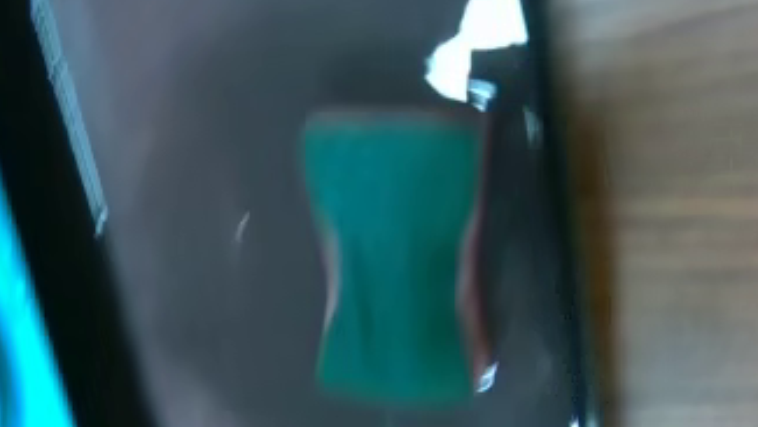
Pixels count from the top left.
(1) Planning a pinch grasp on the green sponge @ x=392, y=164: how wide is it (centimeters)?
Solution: I'd say 4.6 cm.
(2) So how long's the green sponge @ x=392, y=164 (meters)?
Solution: My estimate is 0.099 m.
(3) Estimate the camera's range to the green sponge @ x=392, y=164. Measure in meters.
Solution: 0.231 m from the camera.
